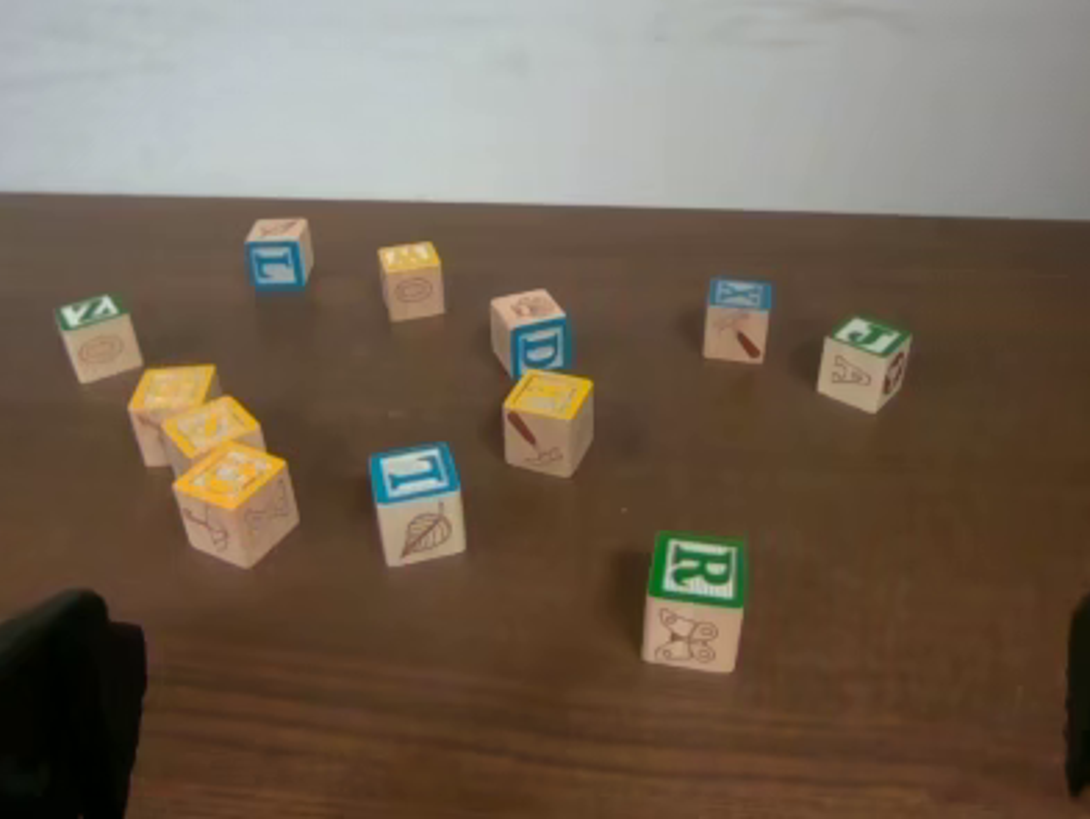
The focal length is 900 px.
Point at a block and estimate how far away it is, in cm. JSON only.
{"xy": [697, 584], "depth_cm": 28.4}
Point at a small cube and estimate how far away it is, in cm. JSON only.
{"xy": [863, 359], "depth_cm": 40.6}
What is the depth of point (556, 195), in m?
0.624
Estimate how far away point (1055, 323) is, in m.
0.481
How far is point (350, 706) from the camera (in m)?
0.283
